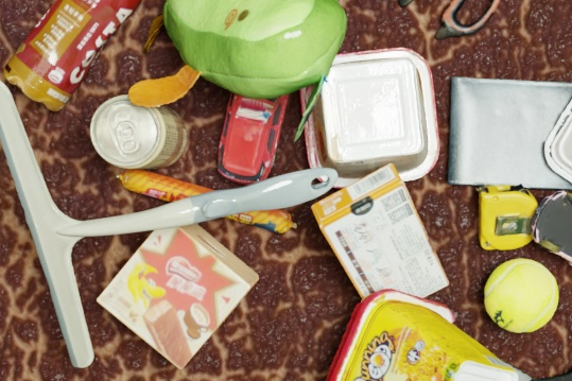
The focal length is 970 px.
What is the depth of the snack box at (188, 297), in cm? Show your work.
Edge pixels: (217, 242), (139, 337)
True span ≈ 10.7 cm
Span in the image = √((217 - 139)² + (337 - 242)²) = 123 px
Distance = focal length × true span / span in the image = 970 × 10.7 / 123 = 84.4 cm
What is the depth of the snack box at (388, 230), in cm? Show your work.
Edge pixels: (362, 177), (422, 297)
True span ≈ 11.2 cm
Span in the image = √((422 - 362)² + (297 - 177)²) = 134 px
Distance = focal length × true span / span in the image = 970 × 11.2 / 134 = 81.1 cm
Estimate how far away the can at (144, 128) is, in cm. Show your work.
Edge pixels: (89, 132), (189, 132)
True span ≈ 8.3 cm
Span in the image = 189 - 89 = 100 px
Distance = focal length × true span / span in the image = 970 × 8.3 / 100 = 80.5 cm
